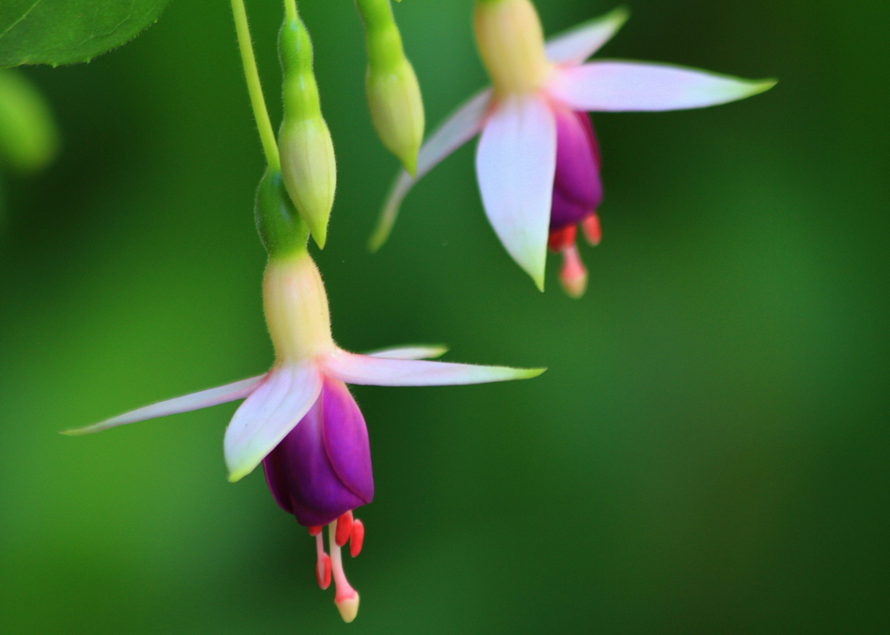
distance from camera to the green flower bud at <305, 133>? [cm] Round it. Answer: That's 15cm.
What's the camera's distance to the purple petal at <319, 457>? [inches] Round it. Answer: I'd say 6in.
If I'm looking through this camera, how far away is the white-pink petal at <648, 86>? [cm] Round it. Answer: 17cm from the camera.
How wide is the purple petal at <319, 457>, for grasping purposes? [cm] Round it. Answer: 1cm
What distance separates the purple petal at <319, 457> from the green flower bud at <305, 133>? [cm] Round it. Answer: Looks like 3cm.
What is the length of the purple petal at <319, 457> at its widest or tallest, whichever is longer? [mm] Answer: It measures roughly 14mm.
